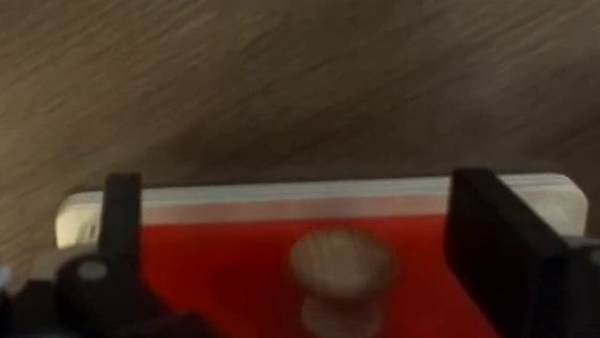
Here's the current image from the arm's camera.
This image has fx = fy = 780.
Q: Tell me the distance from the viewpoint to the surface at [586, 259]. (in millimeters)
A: 130 mm.
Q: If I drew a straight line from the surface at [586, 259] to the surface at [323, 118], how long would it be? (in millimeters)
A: 104 mm.
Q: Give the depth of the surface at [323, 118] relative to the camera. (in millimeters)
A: 223 mm.
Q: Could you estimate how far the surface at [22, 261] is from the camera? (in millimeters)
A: 238 mm.
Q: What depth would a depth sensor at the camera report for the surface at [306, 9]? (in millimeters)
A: 208 mm.
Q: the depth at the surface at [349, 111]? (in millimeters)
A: 223 mm.
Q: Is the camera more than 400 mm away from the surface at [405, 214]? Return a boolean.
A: False
